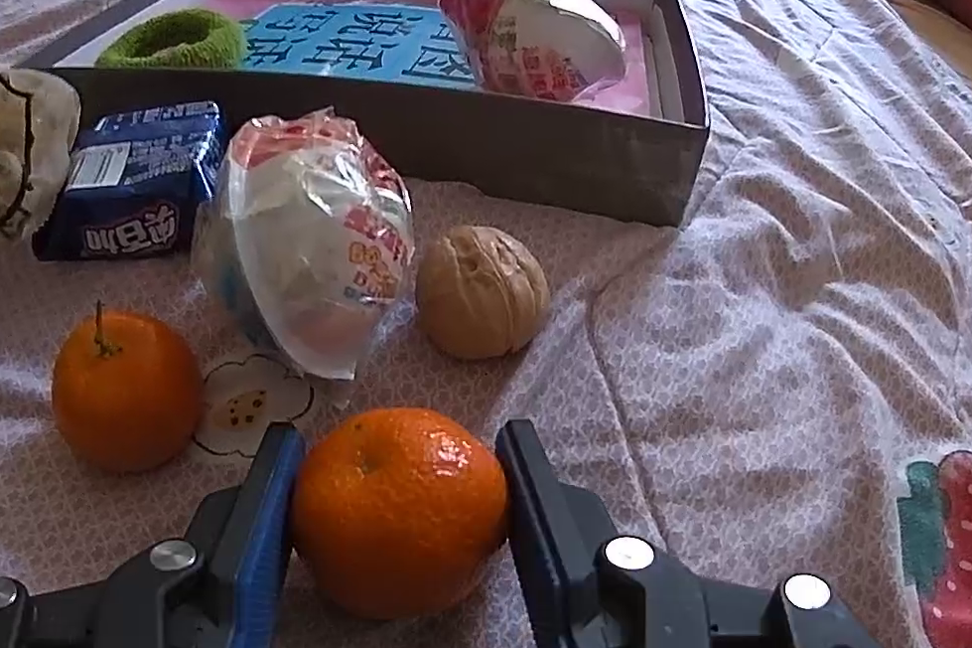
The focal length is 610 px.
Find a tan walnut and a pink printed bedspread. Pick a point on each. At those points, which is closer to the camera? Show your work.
Tan walnut: pixel (482, 295), depth ≈ 14.0 cm
Pink printed bedspread: pixel (758, 283), depth ≈ 16.9 cm
Comparison: 14.0 < 16.9
Answer: tan walnut
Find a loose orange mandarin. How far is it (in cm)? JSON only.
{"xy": [127, 390], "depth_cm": 12.3}
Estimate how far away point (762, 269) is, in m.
0.173
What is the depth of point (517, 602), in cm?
10.9
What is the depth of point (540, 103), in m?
0.181
